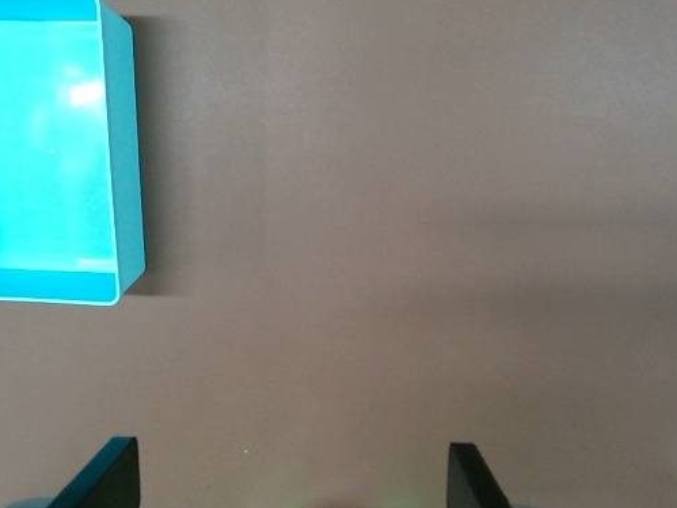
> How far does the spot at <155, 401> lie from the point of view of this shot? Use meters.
Looks like 0.707 m.
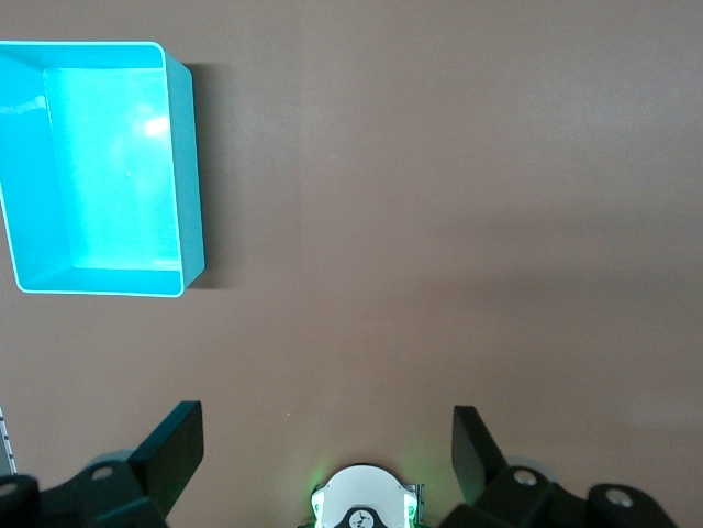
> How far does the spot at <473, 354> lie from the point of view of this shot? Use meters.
Looks like 0.692 m.
